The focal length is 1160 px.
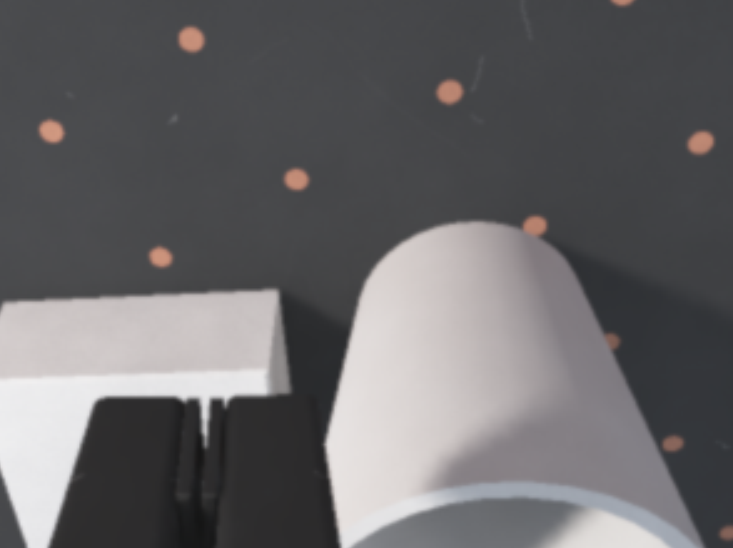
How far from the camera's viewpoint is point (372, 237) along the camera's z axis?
24.0cm

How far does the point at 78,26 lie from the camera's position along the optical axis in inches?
8.46

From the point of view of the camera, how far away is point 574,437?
17.4cm

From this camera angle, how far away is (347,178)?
23.2 cm
